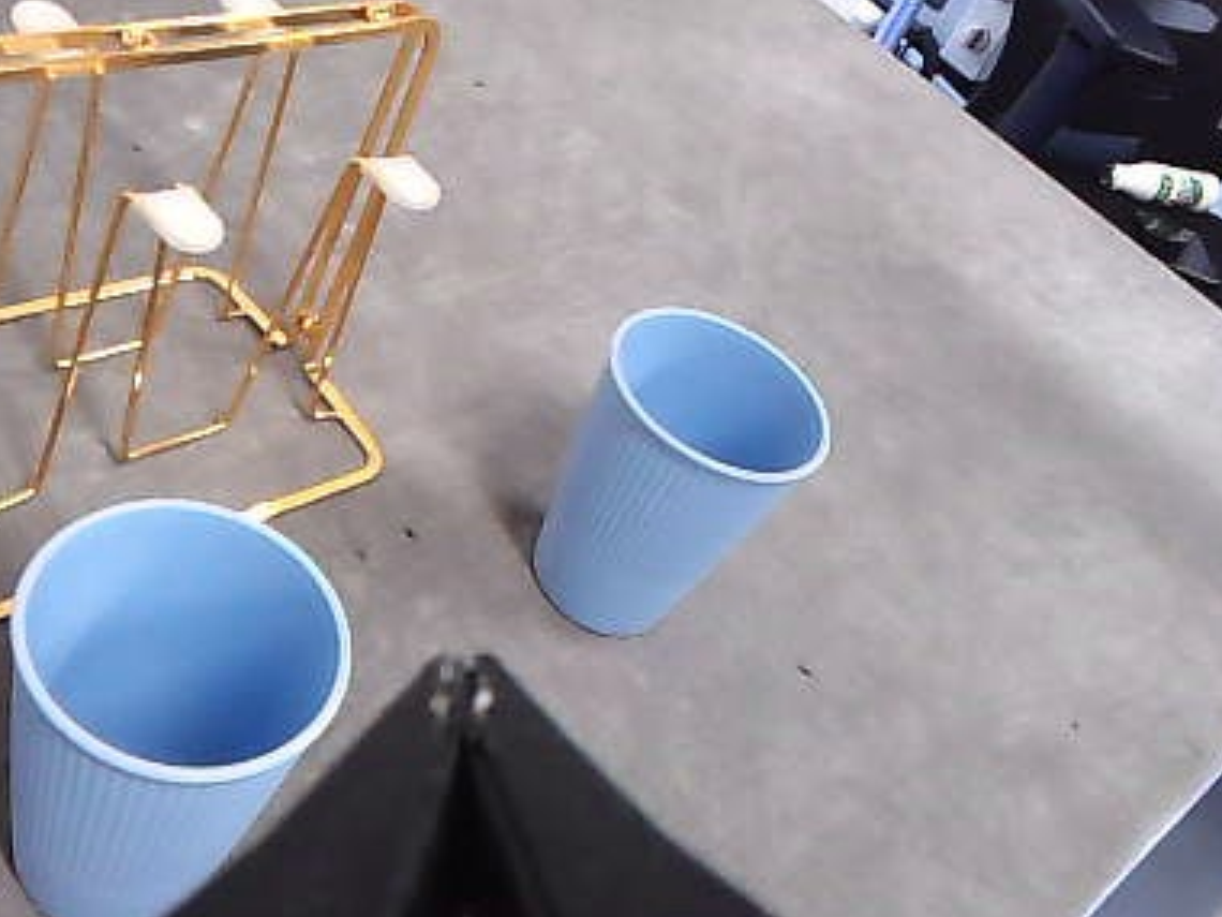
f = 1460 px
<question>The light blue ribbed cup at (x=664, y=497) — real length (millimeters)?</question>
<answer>122</answer>
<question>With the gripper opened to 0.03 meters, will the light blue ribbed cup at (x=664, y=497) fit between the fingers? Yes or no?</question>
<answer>No.</answer>
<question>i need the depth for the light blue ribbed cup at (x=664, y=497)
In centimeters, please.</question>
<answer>48.9</answer>
